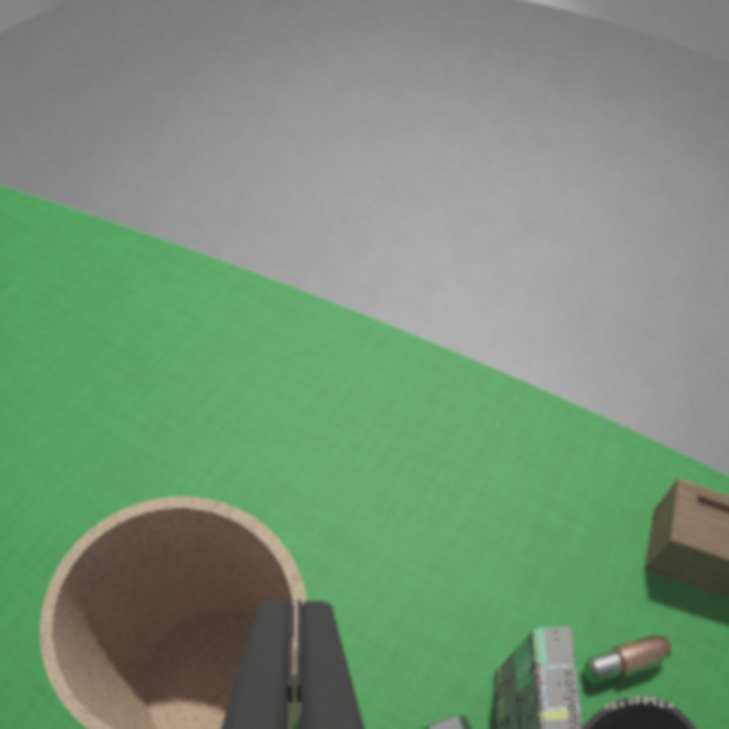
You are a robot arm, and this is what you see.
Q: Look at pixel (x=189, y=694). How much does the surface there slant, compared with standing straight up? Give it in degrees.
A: 90
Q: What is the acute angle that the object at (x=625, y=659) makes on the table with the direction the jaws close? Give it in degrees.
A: 8
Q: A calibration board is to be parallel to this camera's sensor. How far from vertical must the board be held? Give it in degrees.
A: 48
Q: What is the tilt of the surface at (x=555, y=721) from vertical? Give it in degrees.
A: 89
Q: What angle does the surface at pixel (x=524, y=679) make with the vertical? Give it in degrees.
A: 0
